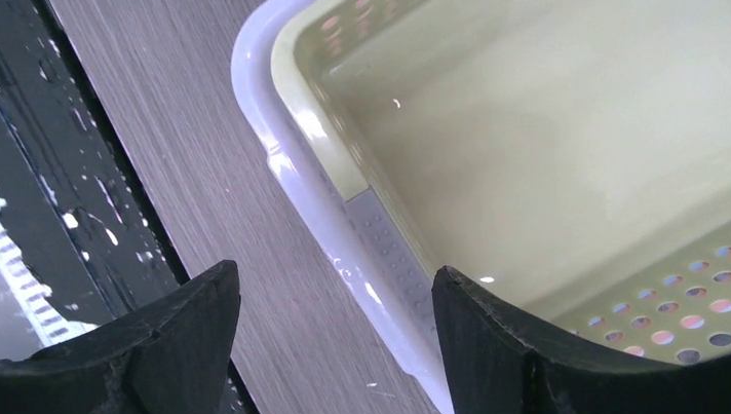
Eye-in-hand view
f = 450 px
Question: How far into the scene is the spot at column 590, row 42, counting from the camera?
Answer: 0.263 m

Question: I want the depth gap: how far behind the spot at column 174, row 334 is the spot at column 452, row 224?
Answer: 0.163 m

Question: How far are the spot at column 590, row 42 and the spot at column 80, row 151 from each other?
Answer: 0.351 m

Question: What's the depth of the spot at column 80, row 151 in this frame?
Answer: 0.320 m

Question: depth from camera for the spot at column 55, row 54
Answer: 0.308 m

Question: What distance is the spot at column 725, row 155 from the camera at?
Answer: 0.277 m

